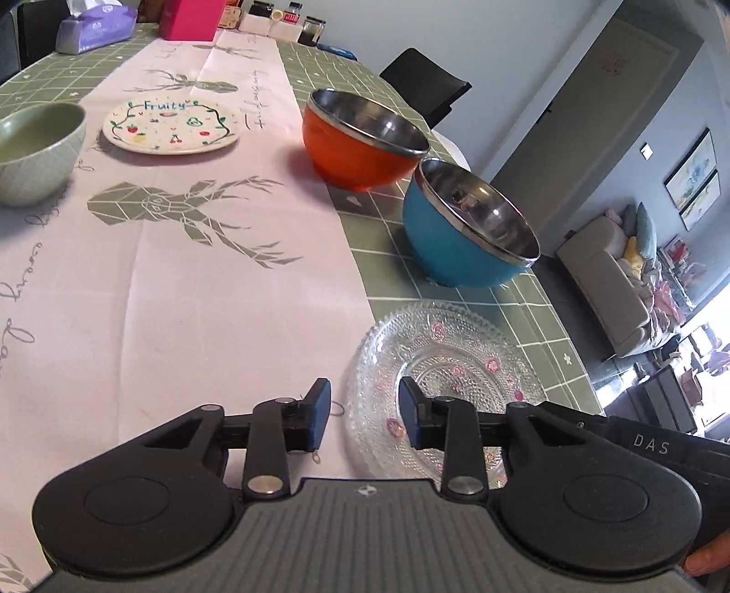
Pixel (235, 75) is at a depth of 42.5 cm.
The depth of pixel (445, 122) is 127.2 cm.
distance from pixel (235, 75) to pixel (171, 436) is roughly 55.6 cm
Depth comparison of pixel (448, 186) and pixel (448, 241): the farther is pixel (448, 186).
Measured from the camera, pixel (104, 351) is 13.3 cm away.
